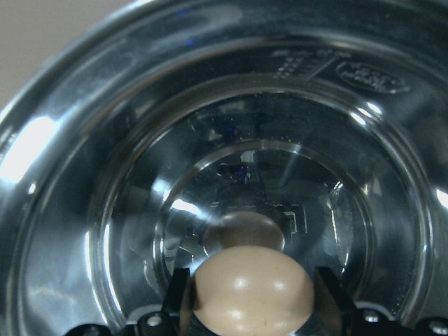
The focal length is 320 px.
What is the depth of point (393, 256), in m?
0.187
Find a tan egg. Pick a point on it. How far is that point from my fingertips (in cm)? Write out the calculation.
Where the fingertips would meet: pixel (251, 285), depth ≈ 16.0 cm
Tan egg: pixel (254, 292), depth ≈ 14.0 cm
Forward = object depth - fingertip depth = 14.0 - 16.0 = -2.0 cm
Right of the fingertips ≈ 0.0 cm
Down from the fingertips ≈ -0.4 cm
Total distance = √(forward² + right² + down²) = √((-2.0)² + 0.0² + (-0.4)²) = 2.0 cm
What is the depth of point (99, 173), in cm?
15.1
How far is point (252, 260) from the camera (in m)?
0.150
